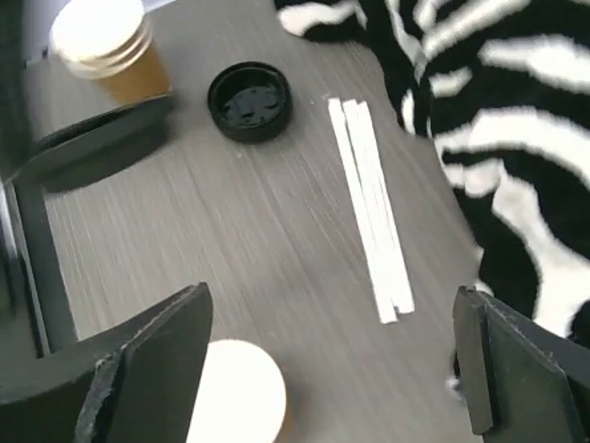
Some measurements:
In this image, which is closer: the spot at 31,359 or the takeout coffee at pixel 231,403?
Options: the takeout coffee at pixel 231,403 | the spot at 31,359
the takeout coffee at pixel 231,403
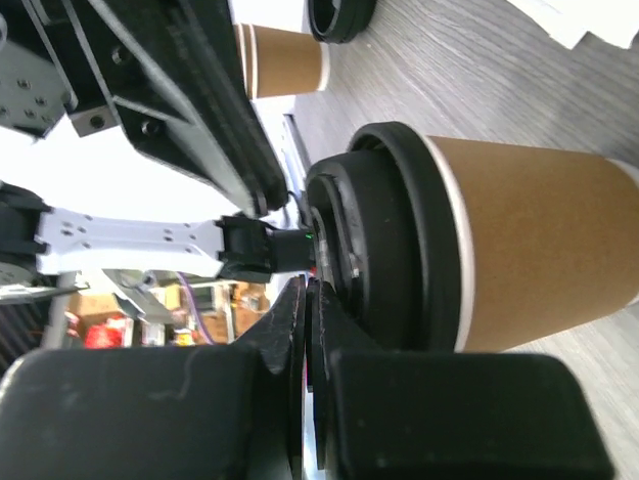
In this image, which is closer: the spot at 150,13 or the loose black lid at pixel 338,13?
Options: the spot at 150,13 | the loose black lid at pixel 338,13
the spot at 150,13
